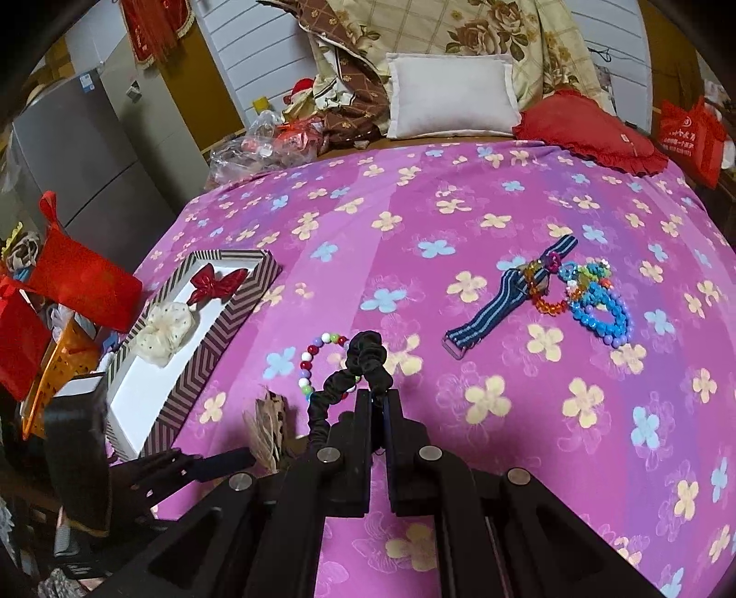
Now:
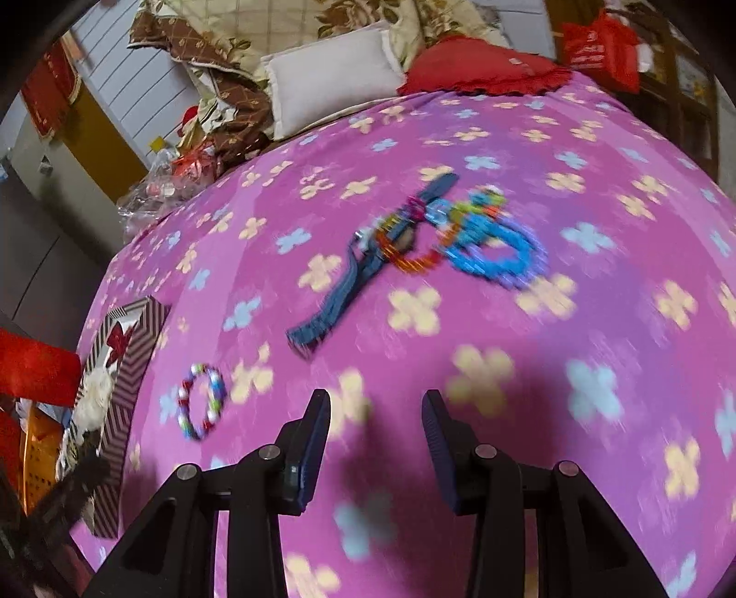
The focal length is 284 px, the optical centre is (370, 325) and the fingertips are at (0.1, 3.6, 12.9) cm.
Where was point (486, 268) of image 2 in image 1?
[598, 327]
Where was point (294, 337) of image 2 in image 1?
[453, 339]
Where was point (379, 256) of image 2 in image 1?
[524, 293]
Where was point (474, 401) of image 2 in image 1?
[579, 419]
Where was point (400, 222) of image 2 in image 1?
[542, 270]
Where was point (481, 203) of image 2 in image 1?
[597, 273]
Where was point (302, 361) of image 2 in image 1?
[453, 360]
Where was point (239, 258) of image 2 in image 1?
[376, 246]
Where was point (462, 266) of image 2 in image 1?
[580, 319]
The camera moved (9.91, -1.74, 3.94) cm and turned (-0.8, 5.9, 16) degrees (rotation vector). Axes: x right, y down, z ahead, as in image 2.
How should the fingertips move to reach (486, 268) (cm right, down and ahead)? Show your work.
In image 1: (598, 327)
Lens distortion: too large to triangulate
Depth ≈ 17.2 cm
Right of the camera ≈ 7.6 cm
Down from the camera ≈ -3.7 cm
Offset = (right, down, depth) - fingertips = (7.6, -3.7, 17.2) - (0.1, 3.6, 12.9) = (7.5, -7.3, 4.3) cm
Would the fingertips close on that exact spot? no
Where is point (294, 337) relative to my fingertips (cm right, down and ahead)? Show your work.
In image 1: (453, 339)
Lens distortion: small
Without the rotation = (453, 339) rotated by (0.8, -5.9, -16) degrees = (423, 316)
Parallax in x = 423 - 294 = 129 px
Pixels from centre = 423 - 370 = 53 px
Depth = (focal length * move right - pixels from centre * move ahead) / parallax = (284 * 9.91 - 53 * 3.94) / 129 = (2814.44 - 208.82) / 129 = 2605.62 / 129 = 20.2 cm
Right of the camera ≈ -5.6 cm
Down from the camera ≈ 0.9 cm
Offset = (right, down, depth) - fingertips = (-5.6, 0.9, 20.2) - (0.1, 3.6, 12.9) = (-5.7, -2.7, 7.3) cm
Would the fingertips close on that exact spot? no
